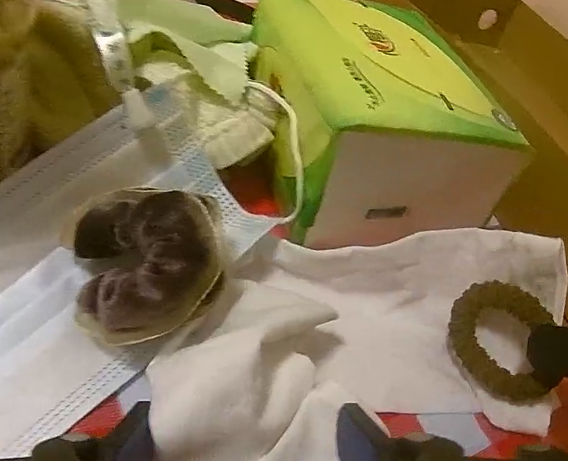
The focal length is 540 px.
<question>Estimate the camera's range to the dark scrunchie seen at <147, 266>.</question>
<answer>Its depth is about 6.6 in.</answer>
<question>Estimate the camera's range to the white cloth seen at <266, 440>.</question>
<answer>Its depth is about 6.1 in.</answer>
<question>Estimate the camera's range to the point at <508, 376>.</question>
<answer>Its depth is about 8.2 in.</answer>
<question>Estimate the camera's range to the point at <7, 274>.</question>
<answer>Its depth is about 7.3 in.</answer>
